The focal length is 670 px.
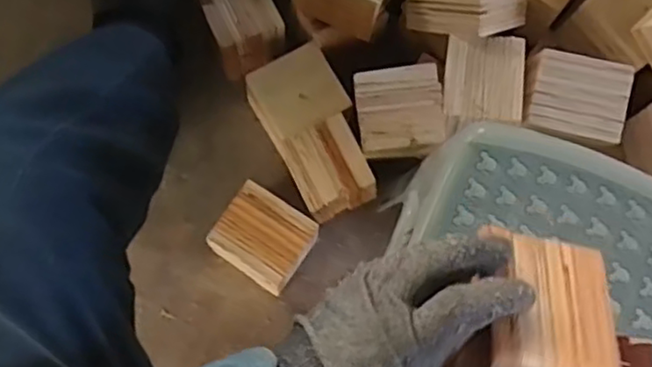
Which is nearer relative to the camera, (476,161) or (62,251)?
(62,251)

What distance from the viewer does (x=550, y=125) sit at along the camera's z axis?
2.293ft

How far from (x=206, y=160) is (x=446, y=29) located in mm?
356

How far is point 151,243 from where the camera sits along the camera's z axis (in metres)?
0.833

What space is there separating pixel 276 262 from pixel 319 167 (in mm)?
115

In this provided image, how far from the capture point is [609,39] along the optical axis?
75.3 cm

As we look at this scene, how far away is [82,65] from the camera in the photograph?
2.075 ft

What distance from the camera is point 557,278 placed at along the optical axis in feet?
1.361

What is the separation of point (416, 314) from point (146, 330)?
0.531m

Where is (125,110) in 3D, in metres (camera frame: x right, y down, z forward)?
(-0.185, -0.067, 0.610)

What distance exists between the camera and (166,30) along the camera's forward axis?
0.831 metres

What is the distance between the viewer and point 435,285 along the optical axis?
0.384 m

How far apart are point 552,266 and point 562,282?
0.011m

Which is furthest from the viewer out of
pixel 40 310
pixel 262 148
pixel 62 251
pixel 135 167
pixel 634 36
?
pixel 262 148

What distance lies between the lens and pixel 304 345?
0.393m

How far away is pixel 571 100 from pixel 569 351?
0.379 m

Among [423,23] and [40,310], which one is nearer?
[40,310]

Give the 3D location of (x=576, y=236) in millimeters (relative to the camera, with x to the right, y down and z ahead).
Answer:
(193, 41, 521)

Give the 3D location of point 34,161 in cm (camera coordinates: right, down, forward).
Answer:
(-18.6, -1.4, 42.3)

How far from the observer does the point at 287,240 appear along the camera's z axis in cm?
73.6

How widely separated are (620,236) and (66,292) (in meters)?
0.401

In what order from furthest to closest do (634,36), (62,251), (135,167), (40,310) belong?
(634,36) → (135,167) → (62,251) → (40,310)

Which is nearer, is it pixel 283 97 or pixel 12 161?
pixel 12 161
